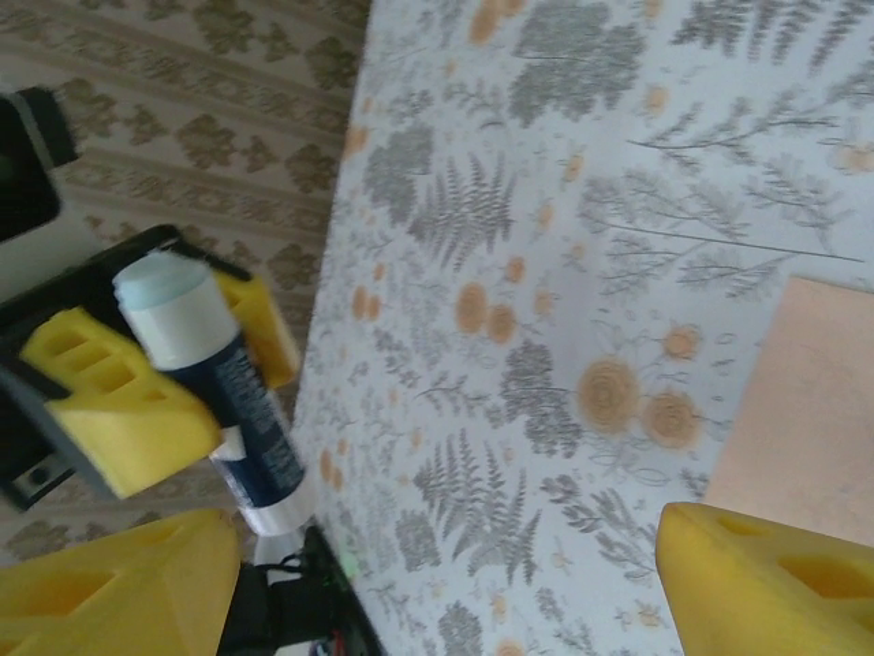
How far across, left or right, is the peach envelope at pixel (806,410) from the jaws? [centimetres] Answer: Right: 14.5 cm
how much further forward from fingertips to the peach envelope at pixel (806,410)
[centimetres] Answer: Around 10.6 cm
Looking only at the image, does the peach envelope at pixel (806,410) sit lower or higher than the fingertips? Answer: Higher
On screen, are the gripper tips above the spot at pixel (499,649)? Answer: Yes
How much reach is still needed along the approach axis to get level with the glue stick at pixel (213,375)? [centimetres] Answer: Around 5.5 cm
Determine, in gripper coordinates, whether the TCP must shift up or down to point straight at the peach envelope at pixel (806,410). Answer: Down
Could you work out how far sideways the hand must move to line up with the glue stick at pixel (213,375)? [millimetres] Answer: Left: 62 mm
